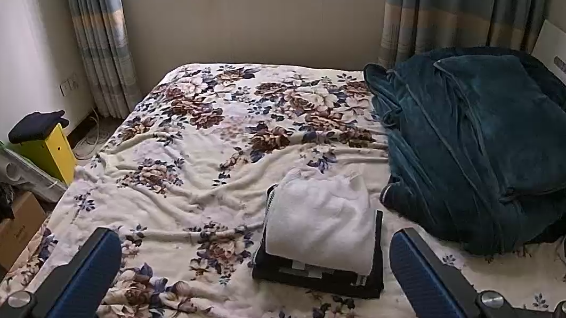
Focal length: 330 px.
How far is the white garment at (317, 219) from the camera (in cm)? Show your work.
Physical size ≈ 23.6 cm
Edge pixels: (266, 213), (373, 226)
Size in pixels = √((373 - 266)² + (226 - 213)²) = 108 px
Distance from the camera = focal length × physical size / size in pixels = 330 × 23.6 / 108 = 72.1 cm
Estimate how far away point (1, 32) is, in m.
1.220
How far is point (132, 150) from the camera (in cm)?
105.5
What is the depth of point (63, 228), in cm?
77.0
